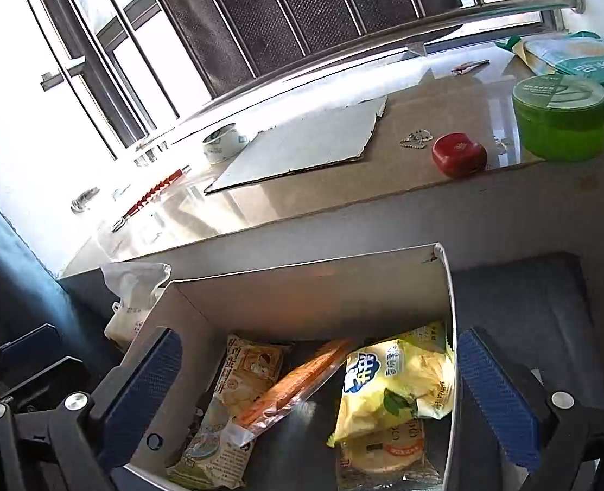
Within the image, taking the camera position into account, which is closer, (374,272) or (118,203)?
(374,272)

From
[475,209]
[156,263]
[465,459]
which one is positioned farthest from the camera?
[156,263]

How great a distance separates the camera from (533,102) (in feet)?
0.731

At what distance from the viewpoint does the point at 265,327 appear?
0.360 metres

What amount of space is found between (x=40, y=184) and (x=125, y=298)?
467 millimetres

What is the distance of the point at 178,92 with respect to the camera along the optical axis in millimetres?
750

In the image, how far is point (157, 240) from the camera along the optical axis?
477 millimetres

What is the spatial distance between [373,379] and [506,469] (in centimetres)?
13.3

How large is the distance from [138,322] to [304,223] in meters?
0.257

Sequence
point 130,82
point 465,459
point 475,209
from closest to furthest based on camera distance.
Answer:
point 465,459 < point 475,209 < point 130,82

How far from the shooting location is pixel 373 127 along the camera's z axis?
16.86 inches

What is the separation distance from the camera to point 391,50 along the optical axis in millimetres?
603

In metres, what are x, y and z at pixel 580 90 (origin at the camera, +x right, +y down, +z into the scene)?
(0.254, -0.140, 0.200)

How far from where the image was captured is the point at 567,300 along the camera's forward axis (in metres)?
0.250

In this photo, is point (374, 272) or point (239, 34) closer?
point (374, 272)

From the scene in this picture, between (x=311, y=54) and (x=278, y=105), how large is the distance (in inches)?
5.80

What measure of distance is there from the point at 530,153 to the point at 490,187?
5.6 cm

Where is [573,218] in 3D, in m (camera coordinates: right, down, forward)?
(0.280, -0.025, 0.261)

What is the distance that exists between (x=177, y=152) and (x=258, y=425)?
2.673ft

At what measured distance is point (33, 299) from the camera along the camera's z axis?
49.1 centimetres

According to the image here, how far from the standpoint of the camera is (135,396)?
0.255 ft

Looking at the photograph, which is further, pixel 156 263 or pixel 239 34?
pixel 239 34

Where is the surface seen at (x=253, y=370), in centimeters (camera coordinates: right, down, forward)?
(-5.1, 12.9, 32.4)
